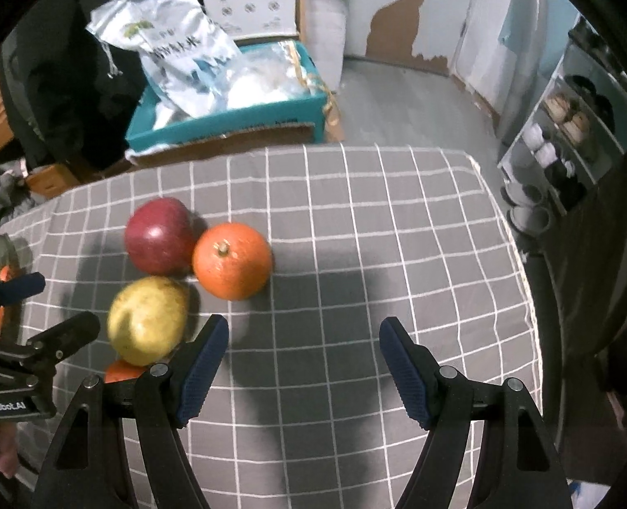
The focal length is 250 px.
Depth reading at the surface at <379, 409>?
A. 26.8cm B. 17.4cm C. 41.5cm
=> B. 17.4cm
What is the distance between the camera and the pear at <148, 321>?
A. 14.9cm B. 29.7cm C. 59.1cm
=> A. 14.9cm
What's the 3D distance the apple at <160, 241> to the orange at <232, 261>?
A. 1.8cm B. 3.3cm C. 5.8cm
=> C. 5.8cm
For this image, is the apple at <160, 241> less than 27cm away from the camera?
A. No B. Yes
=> B. Yes
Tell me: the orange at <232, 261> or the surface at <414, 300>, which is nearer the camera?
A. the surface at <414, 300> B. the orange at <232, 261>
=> B. the orange at <232, 261>
